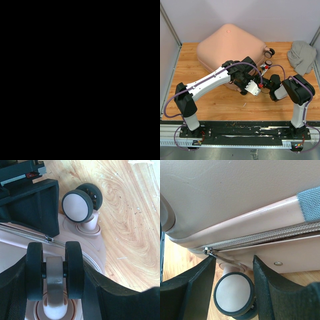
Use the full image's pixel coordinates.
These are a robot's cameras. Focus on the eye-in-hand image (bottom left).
pixel x=98, y=297 camera distance = 71 mm
the twin caster at pixel x=35, y=270–pixel x=26, y=200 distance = 78 mm
line length pixel x=132, y=231 to pixel x=155, y=203 = 64 mm
nearest pick (pixel x=26, y=200, the twin caster at pixel x=35, y=270) = the twin caster at pixel x=35, y=270
pixel x=132, y=231-pixel x=134, y=198 closer to camera = pixel x=134, y=198
camera range to pixel x=47, y=224 = 177 mm
